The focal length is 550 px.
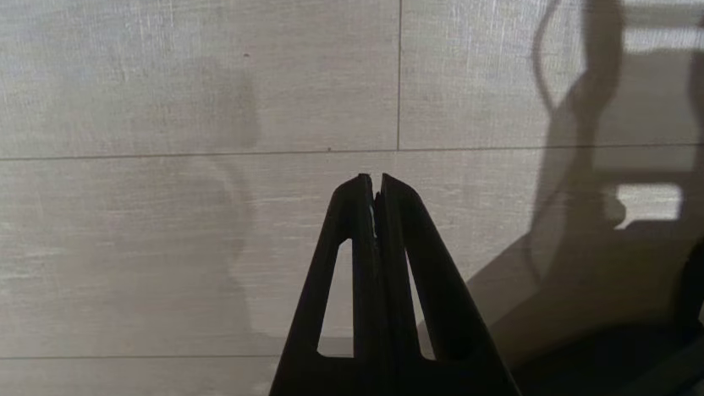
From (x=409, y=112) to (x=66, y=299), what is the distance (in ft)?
1.144

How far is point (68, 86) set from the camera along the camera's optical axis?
427 mm

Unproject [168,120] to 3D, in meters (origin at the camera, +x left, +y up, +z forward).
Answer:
(0.147, 0.062, 0.437)

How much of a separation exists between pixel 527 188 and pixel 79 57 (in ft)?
1.226

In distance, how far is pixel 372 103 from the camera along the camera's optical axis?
17.28 inches

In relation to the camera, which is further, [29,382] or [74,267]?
[29,382]

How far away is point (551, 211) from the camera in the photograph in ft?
1.554

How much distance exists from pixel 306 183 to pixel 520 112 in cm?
18.0

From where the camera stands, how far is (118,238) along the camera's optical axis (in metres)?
0.470

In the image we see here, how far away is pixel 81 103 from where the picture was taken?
0.431 meters

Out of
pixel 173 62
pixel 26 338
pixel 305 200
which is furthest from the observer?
pixel 26 338

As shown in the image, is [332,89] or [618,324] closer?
[332,89]

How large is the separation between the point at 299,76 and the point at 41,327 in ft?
1.103

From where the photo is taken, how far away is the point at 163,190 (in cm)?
45.6

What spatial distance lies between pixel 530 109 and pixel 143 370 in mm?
420

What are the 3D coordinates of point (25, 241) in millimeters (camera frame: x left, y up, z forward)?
(286, -38, 468)

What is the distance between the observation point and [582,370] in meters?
0.471

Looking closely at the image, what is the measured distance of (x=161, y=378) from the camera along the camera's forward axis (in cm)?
51.8

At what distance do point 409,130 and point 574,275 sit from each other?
200 mm

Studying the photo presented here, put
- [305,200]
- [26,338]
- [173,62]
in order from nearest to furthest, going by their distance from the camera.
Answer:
[173,62] < [305,200] < [26,338]

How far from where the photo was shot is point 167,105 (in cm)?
43.3

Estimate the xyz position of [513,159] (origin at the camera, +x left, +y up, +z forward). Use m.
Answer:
(-0.132, 0.032, 0.457)
